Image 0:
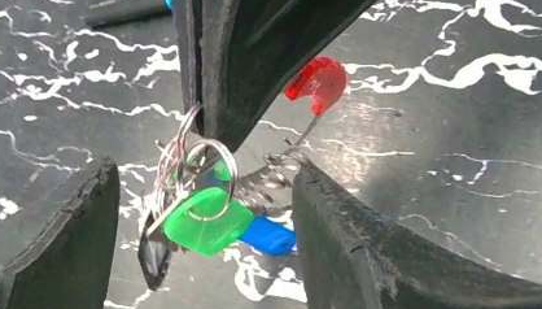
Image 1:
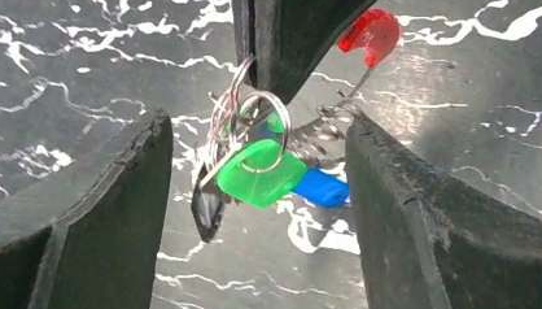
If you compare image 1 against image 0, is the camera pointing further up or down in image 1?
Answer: down
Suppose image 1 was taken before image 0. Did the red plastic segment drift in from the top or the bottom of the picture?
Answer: the top
